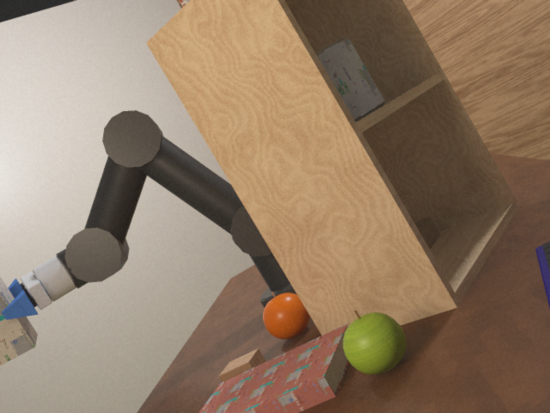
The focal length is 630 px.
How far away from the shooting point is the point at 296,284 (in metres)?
0.826

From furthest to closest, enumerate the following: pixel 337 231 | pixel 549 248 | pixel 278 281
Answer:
pixel 278 281, pixel 337 231, pixel 549 248

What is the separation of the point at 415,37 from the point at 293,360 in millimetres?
505

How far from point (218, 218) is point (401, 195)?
36.4cm

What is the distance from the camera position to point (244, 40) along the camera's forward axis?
2.399 ft

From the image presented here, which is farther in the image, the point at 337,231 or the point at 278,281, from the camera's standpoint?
the point at 278,281

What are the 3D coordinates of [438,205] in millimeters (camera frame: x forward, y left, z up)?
(1014, -265, 2)

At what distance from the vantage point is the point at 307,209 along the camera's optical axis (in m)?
0.772

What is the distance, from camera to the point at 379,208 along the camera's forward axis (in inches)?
28.22

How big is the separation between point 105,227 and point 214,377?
385 millimetres

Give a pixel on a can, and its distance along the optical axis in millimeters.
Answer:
[351, 78], 864 millimeters

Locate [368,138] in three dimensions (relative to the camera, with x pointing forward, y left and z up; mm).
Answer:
(1038, -154, 113)

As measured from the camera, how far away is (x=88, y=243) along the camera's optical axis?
122.0cm

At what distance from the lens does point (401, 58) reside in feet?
3.143

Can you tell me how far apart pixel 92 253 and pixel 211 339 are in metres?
0.310

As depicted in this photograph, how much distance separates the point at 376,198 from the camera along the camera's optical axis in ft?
2.342

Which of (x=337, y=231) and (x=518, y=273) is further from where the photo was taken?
(x=337, y=231)

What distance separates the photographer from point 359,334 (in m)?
0.637
